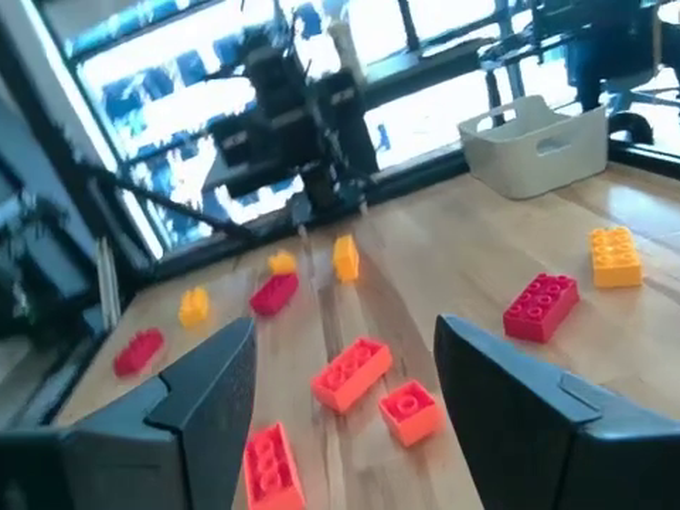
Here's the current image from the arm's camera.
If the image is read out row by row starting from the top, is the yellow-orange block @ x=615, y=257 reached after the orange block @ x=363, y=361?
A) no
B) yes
A) no
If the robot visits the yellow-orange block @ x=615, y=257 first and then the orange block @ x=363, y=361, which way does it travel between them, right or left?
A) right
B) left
B) left
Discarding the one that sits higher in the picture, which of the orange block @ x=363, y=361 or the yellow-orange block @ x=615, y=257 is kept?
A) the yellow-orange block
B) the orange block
B) the orange block
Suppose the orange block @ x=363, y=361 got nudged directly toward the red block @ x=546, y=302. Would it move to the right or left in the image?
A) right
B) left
A) right
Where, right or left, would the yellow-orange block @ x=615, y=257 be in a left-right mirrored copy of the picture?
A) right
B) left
B) left
